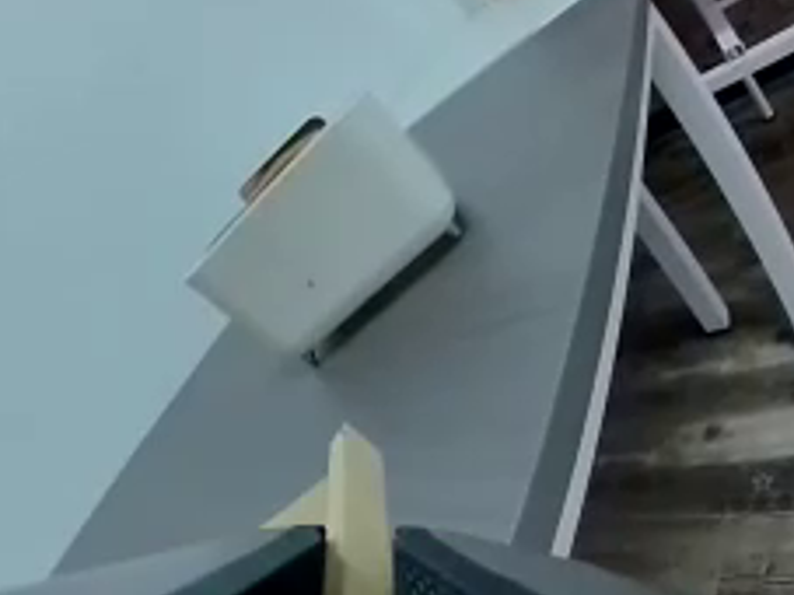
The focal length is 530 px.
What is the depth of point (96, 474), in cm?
75.7
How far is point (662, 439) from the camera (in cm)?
96.4
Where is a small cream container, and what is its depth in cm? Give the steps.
Location: (320, 239)
Opposite edges: (227, 320), (418, 145)
Apparent size = √((418 − 227)² + (320 − 145)²) = 259 px
Physical size ≈ 19.7 cm
Depth = focal length × physical size ÷ apparent size = 530 × 19.7 ÷ 259 = 40.3 cm
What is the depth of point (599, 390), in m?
0.23
